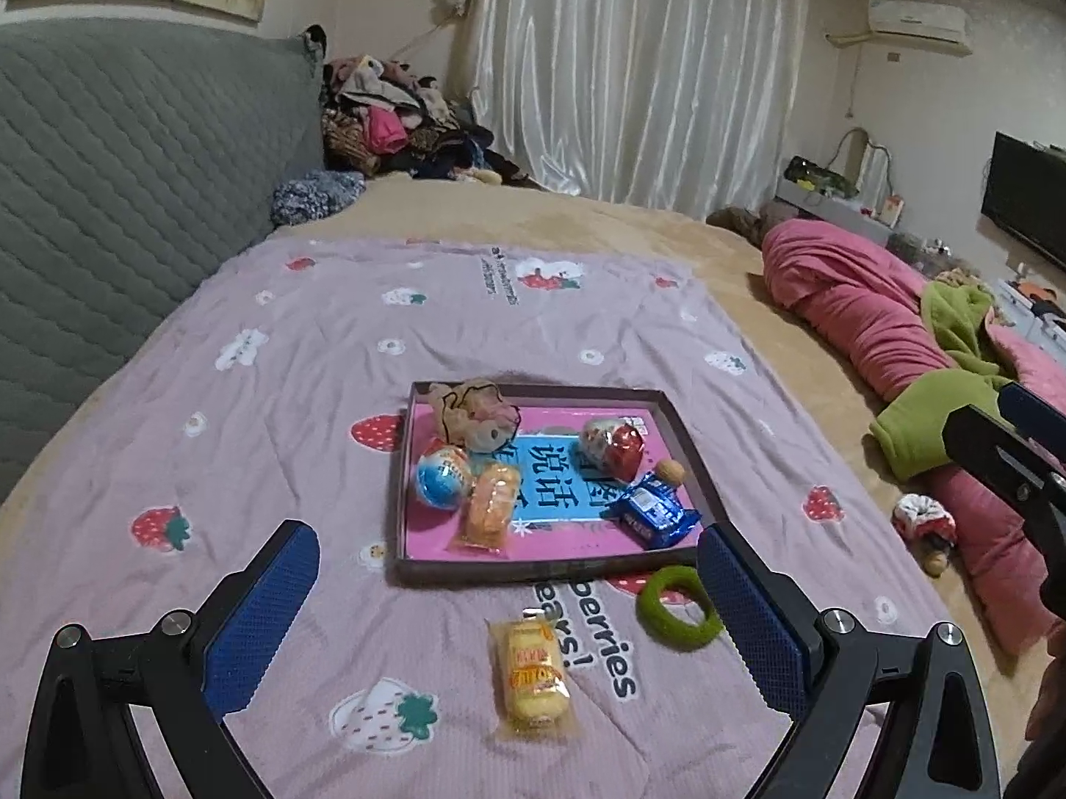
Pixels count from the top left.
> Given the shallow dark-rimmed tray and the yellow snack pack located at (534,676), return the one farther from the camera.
The shallow dark-rimmed tray is further away.
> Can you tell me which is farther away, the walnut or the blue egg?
The walnut lies farther out.
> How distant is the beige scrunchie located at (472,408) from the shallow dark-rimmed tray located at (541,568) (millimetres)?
Straight line: 181 millimetres.
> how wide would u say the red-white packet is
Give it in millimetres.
Roughly 68 millimetres.
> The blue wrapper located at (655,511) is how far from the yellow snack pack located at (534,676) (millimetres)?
The distance is about 195 millimetres.
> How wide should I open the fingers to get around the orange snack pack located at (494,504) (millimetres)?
It's about 42 millimetres across.
